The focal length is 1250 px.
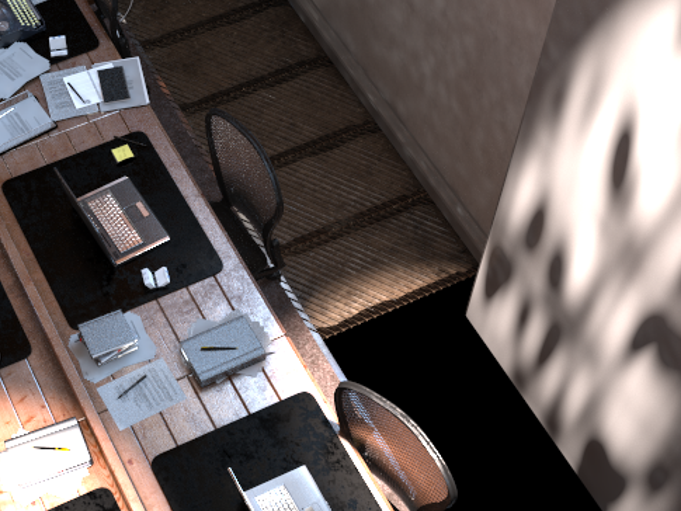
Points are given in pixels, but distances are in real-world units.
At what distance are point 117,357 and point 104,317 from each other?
16 centimetres

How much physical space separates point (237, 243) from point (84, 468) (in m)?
1.39

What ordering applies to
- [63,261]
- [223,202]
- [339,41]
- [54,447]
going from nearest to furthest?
[54,447]
[63,261]
[223,202]
[339,41]

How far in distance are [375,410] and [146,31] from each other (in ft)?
10.5

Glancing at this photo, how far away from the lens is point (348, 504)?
4.55 m

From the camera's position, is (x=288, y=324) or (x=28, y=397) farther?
(x=288, y=324)

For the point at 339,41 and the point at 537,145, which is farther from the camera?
the point at 339,41

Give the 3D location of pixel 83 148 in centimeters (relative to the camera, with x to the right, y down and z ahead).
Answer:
(-113, -48, 543)

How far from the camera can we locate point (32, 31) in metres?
5.75

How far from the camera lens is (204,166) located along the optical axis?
635 centimetres

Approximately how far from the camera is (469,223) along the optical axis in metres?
6.12

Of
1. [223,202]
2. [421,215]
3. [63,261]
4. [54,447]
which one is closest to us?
[54,447]

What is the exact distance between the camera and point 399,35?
20.0 ft

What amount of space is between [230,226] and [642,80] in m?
2.19

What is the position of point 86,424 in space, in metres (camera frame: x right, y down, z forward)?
(-0.97, 0.65, 4.66)

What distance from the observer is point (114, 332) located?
15.7 feet

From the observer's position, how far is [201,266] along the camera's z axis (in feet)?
16.7

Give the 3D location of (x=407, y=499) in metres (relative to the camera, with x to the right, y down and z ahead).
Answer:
(0.25, 0.92, 4.71)

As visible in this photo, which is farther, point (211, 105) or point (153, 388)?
point (211, 105)

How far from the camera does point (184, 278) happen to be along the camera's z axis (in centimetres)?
506

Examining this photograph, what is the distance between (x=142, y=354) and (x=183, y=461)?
497mm

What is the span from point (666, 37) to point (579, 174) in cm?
79

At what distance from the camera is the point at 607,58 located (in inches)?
161
